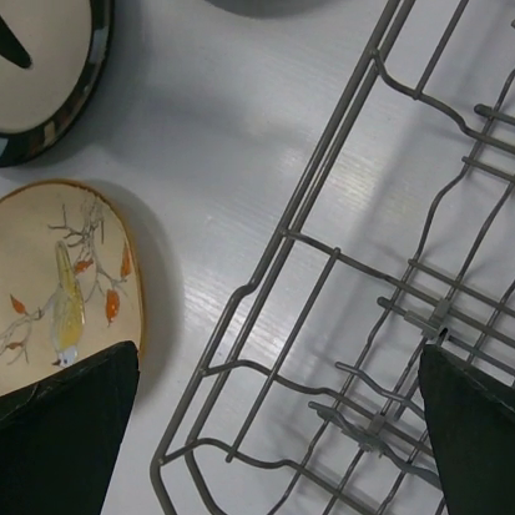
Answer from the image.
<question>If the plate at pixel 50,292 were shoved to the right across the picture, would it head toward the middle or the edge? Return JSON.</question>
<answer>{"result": "the middle"}</answer>
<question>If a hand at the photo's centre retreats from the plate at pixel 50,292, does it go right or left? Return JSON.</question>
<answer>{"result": "right"}</answer>
